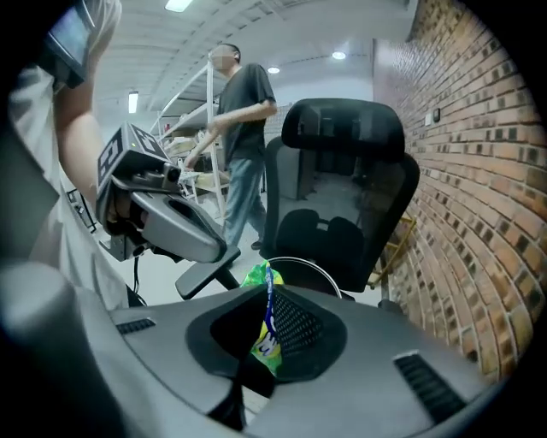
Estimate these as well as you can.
Measured from the camera, the spot at pixel x=296, y=173 is 16.6 inches away.
Seen from the camera, the round bin at x=301, y=263 lies at a depth of 13.3 inches.
A straight line from the spot at pixel x=318, y=196 to the round bin at x=301, y=263 would be 8.6 inches long.
